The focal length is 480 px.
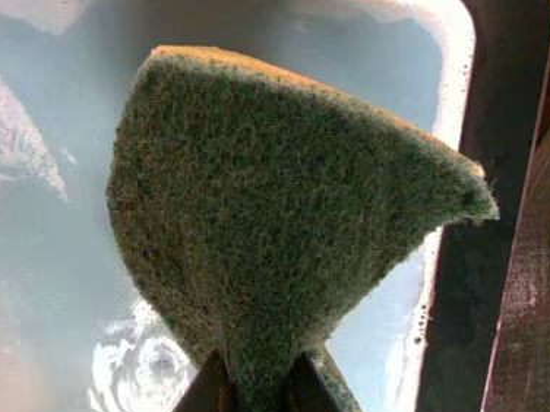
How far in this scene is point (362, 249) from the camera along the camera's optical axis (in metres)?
0.083

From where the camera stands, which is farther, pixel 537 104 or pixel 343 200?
pixel 537 104

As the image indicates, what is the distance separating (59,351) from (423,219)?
5.69 inches

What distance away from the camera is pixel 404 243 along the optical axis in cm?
8.5

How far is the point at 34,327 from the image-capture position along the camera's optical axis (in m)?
0.167

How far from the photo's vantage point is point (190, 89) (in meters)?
0.081

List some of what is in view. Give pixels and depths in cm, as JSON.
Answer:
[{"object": "green sponge", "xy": [284, 192], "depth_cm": 8.0}]

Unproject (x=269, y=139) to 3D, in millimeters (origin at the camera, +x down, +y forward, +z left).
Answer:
(-11, 79, 1)

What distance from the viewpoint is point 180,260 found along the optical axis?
87 millimetres

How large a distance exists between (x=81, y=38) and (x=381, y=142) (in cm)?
11.6

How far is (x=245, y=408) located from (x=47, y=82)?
0.125 metres

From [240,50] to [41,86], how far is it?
0.219ft

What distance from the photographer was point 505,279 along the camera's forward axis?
16.4 centimetres

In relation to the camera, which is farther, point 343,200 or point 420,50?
point 420,50

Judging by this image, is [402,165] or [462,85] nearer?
[402,165]

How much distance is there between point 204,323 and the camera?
88 millimetres

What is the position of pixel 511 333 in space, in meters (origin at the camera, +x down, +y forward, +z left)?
(0.051, 0.193, -0.095)

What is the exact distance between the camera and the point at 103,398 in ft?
0.576
